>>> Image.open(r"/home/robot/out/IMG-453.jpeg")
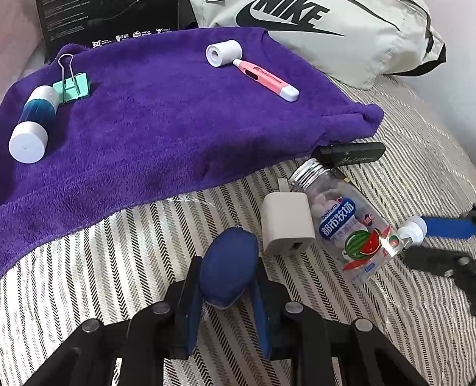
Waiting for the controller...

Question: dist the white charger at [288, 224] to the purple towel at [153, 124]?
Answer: Close to 13.2 cm.

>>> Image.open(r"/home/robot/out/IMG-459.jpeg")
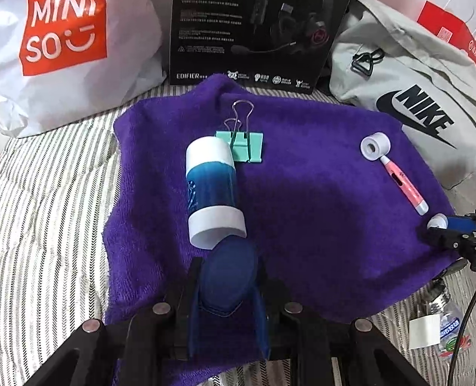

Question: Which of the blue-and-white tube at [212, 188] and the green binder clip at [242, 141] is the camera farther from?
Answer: The green binder clip is the farther one.

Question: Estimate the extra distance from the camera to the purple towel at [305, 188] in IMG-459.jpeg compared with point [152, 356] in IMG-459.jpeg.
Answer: That's about 15.0 cm.

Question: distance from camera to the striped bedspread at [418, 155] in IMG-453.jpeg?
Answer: I'd say 22.6 cm.

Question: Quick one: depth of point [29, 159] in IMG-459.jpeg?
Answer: It's roughly 17.2 cm from the lens.

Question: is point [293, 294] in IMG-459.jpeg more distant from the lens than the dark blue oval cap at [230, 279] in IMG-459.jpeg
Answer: Yes

